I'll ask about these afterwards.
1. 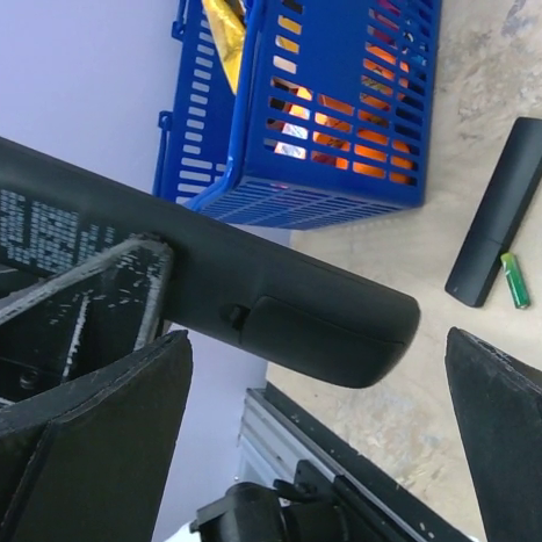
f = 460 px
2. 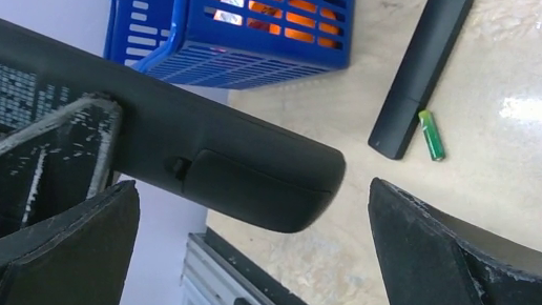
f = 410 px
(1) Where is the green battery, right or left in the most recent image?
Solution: Right
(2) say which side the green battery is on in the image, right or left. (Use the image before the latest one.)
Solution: Right
